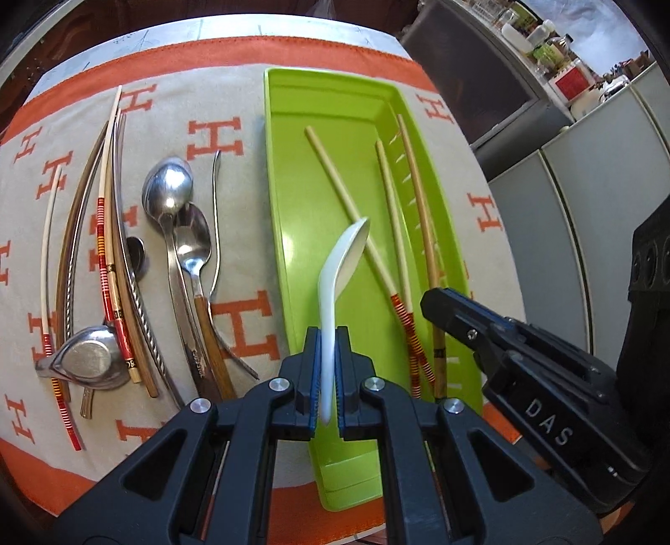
How much further from the camera does the glossy plastic green tray located at (293, 176) appear to be than pixel (456, 296) in cm? Return JSON.
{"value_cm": 7}
is pixel (199, 144) behind pixel (411, 65) depth-wise
Return JSON.
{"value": false}
I'd like the distance from the camera to pixel (174, 355). I need it in cm. Return JSON.
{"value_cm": 15}
What's the range from the camera to pixel (244, 91) in cm? Return JSON.
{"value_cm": 21}
Pixel (324, 387) closer than 6 cm to the lens? Return JSON.
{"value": false}
Is pixel (313, 266) less than 30 cm from the camera? Return JSON.
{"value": true}
